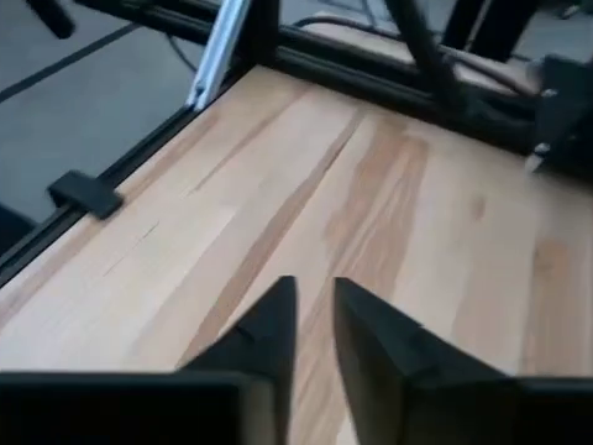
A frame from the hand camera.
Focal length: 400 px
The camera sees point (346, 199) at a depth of 34cm.
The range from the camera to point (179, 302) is 27cm.
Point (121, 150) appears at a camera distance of 36cm.
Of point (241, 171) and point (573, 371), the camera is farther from point (241, 171).
